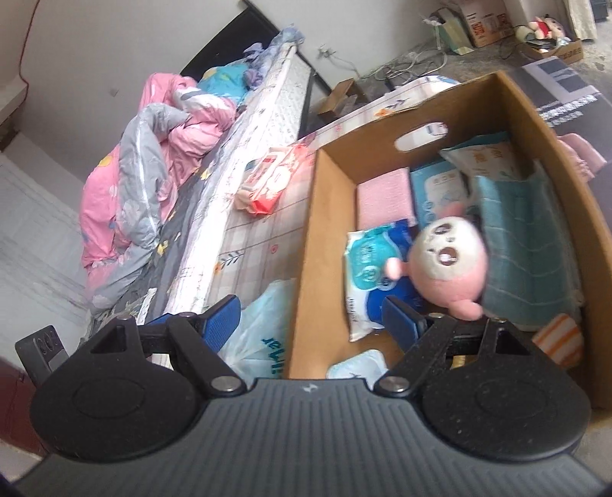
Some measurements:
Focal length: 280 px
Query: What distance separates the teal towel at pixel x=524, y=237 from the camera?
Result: 23.5 cm.
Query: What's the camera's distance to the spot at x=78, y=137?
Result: 237.0 cm.
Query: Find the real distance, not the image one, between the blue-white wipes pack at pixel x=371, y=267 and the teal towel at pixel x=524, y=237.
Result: 18.0 cm.
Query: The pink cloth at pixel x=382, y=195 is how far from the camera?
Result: 40.3 cm.
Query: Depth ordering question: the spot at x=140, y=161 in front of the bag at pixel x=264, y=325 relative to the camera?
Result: No.
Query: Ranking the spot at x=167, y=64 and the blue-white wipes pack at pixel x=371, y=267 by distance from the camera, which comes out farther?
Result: The spot at x=167, y=64.
